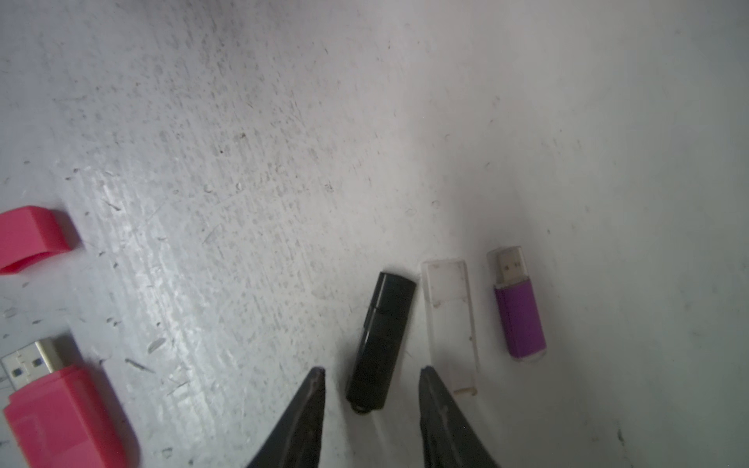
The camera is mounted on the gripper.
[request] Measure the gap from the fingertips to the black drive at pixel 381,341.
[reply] 0.016m
